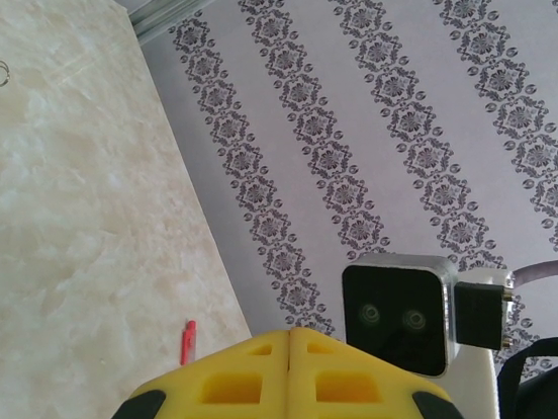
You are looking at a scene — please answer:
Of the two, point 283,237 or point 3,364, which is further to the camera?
point 283,237

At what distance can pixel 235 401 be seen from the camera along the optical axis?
0.241 ft

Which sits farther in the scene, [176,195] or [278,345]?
[176,195]

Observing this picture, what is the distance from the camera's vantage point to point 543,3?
540 millimetres

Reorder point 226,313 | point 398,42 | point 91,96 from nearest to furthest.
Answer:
point 91,96
point 226,313
point 398,42

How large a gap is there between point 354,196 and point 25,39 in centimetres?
45.8

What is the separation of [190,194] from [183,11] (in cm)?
33.1

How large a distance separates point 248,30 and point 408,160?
34.1cm

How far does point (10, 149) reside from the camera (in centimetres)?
32.8

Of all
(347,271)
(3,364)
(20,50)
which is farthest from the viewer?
(20,50)

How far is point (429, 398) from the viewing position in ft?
0.20

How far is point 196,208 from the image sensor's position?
0.60 meters

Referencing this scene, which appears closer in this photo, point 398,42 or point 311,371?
point 311,371

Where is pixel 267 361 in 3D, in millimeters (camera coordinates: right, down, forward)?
(-2, 28, 75)

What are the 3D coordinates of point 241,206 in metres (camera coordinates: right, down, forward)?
(-0.063, -0.004, 0.664)

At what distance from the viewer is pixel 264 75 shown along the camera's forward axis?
654 mm

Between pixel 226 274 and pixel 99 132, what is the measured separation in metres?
0.27

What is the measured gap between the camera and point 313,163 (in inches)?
24.92

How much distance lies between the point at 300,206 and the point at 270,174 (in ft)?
0.24

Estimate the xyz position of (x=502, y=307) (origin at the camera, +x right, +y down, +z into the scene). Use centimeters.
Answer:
(8.0, 3.5, 14.1)

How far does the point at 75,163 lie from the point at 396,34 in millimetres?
484

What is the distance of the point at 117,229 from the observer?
413 millimetres

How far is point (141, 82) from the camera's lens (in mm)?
602
